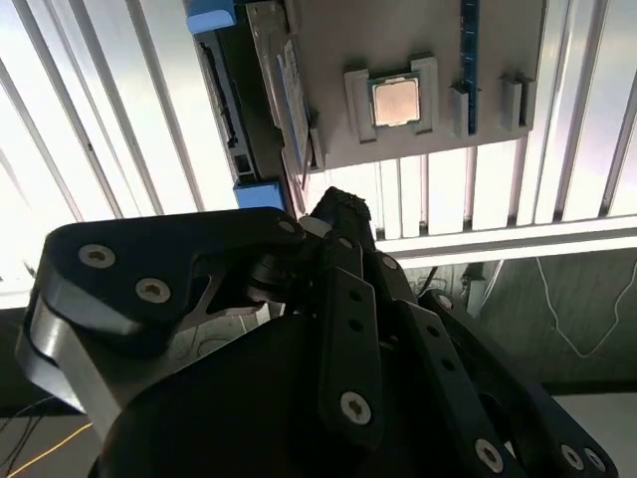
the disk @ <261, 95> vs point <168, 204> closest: disk @ <261, 95>
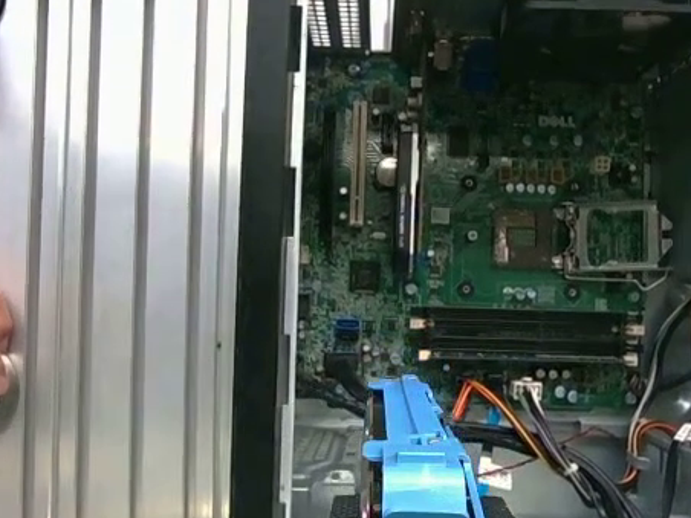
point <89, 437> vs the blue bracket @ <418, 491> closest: blue bracket @ <418, 491>
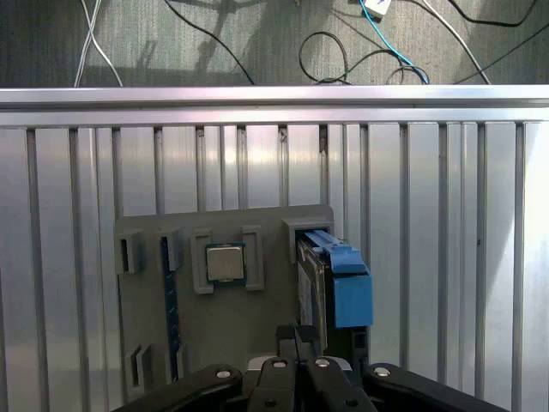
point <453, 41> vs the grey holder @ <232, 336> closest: grey holder @ <232, 336>
